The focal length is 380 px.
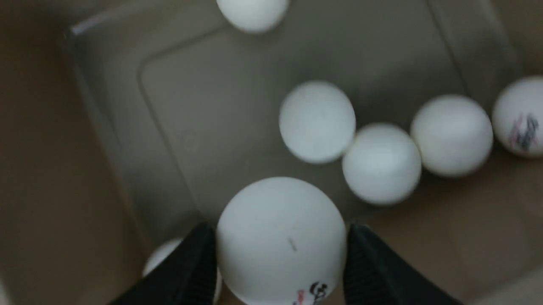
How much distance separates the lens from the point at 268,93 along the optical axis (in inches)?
8.87

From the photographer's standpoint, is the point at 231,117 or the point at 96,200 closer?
the point at 96,200

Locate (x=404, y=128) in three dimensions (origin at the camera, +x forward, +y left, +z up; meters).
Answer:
(0.227, -0.078, 0.017)

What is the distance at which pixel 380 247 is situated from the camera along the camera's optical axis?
9.8cm

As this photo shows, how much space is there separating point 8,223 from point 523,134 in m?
0.24

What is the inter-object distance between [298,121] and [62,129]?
12.1 cm

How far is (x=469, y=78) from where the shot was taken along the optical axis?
23.0 cm

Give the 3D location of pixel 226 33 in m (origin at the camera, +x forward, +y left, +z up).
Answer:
(0.226, 0.027, 0.073)

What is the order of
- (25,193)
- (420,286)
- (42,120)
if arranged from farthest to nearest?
(42,120), (25,193), (420,286)

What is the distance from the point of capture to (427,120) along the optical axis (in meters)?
0.20

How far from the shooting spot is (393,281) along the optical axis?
0.08 meters

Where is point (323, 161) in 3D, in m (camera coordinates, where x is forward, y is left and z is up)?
(0.209, -0.028, -0.002)

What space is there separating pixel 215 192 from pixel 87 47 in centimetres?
11.2

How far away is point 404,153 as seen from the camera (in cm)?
19.9

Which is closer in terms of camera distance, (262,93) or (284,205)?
(284,205)

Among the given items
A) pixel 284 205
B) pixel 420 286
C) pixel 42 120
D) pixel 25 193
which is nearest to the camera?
pixel 420 286

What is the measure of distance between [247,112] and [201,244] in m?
0.14

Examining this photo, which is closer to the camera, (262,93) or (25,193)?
(25,193)

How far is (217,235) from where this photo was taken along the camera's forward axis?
0.355ft

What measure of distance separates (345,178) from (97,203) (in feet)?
0.43

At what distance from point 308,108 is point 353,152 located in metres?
0.03

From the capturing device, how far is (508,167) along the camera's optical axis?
0.713 ft

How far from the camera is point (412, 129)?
20.9 cm
